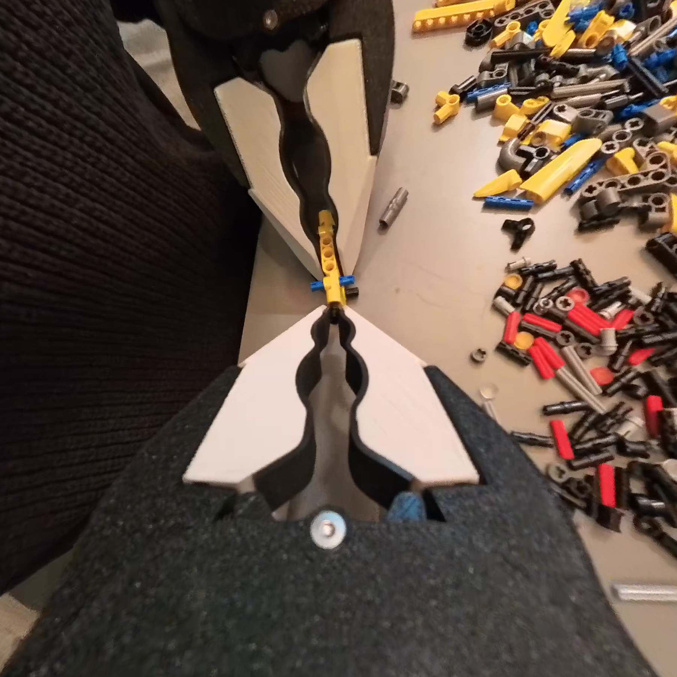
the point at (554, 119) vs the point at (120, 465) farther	the point at (554, 119)
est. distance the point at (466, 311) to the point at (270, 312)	11.5 cm
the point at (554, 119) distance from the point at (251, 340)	21.4 cm
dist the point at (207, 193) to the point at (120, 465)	14.6 cm
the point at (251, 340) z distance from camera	18.9 cm
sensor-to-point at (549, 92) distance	16.7 cm
